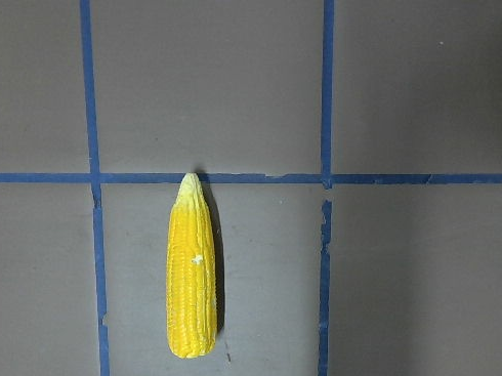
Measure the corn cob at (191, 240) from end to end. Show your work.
Physical span: about 18.6 cm
Endpoints: (191, 173), (191, 357)
Span in the image = 357 - 173 = 184 px
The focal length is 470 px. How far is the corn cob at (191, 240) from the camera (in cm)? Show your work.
Distance = focal length * physical span / span in the image = 470 * 18.6 / 184 = 47.5 cm
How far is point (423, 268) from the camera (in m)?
0.495
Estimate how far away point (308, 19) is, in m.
0.457
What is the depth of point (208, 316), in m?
0.485
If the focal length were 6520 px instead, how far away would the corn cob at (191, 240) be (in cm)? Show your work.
Distance = focal length * physical span / span in the image = 6520 * 18.6 / 184 = 659.1 cm
